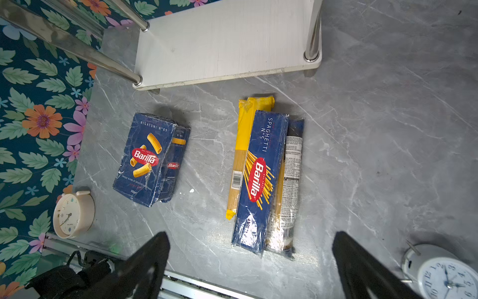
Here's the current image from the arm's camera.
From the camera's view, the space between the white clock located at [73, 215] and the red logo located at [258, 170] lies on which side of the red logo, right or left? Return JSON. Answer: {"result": "left"}
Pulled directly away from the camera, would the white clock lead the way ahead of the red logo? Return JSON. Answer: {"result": "yes"}
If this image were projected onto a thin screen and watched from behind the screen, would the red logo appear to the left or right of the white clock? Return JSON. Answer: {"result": "left"}
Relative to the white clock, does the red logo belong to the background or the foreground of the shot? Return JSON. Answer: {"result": "the foreground"}
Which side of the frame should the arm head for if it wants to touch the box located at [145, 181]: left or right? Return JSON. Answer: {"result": "left"}
